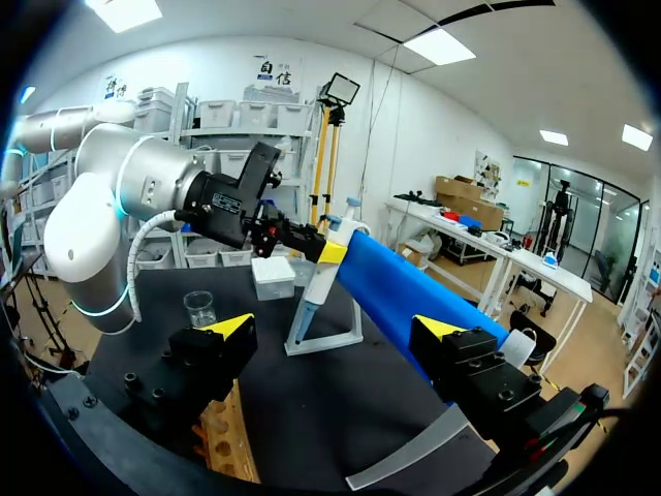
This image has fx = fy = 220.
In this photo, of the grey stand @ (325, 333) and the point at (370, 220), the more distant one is the point at (370, 220).
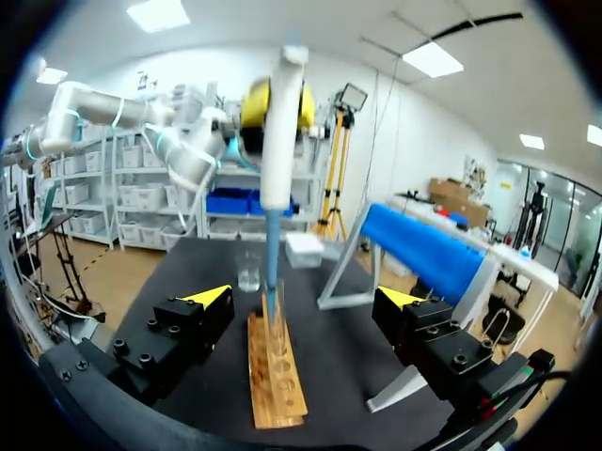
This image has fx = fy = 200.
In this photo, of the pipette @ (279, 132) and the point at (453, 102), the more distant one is the point at (453, 102).
